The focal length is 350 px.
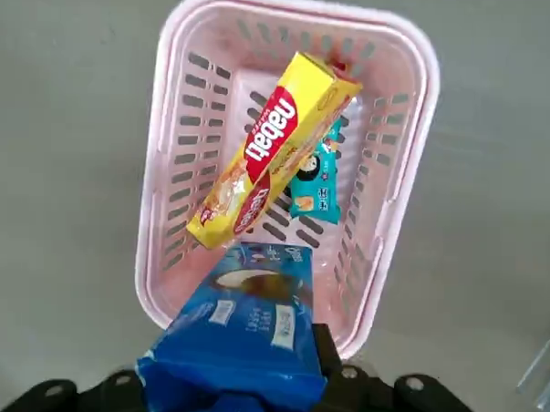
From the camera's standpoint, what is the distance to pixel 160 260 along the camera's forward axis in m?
0.308

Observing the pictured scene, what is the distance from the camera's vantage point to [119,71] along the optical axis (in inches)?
16.25

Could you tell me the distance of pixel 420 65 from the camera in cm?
23.7

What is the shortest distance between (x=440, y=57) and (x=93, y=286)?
0.511 m

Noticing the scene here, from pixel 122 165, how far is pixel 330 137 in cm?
25.7

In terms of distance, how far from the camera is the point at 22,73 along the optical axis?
426 mm

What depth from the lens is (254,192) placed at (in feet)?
1.086

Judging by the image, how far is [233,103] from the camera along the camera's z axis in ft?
1.311

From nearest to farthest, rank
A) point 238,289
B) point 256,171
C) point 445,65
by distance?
point 238,289 < point 256,171 < point 445,65

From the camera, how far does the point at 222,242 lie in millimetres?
358

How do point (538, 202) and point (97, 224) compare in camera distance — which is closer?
point (538, 202)

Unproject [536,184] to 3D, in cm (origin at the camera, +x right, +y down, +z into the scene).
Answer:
(28.7, -2.3, 38.8)

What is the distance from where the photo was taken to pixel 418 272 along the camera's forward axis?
0.425 meters

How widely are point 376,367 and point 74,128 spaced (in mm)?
491

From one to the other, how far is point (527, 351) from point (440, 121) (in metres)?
0.302

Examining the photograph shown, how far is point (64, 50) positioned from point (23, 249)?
270 millimetres

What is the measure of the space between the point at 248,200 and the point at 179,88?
0.114 m

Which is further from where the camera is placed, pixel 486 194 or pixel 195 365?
pixel 486 194

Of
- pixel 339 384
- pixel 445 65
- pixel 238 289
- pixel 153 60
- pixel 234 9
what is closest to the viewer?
pixel 339 384

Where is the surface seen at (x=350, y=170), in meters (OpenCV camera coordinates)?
(0.085, -0.040, 0.401)

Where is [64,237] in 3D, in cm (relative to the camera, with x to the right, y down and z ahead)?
(-28.3, 4.2, 46.7)

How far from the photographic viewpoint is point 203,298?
15.9 centimetres
